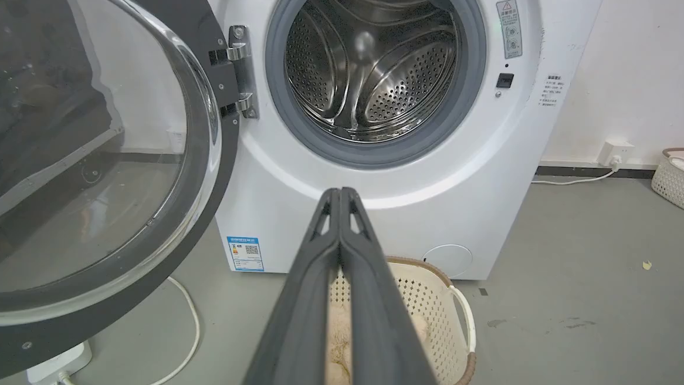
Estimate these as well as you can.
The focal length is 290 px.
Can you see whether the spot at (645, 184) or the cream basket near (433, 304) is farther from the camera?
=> The spot at (645, 184)
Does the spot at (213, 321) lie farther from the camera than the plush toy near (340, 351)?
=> Yes
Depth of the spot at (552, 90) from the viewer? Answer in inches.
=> Approximately 16 inches
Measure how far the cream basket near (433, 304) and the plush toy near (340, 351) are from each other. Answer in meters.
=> Approximately 0.20 meters
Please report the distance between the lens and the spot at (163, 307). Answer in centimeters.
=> Approximately 65 centimeters
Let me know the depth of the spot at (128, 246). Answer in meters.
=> Approximately 0.34 meters
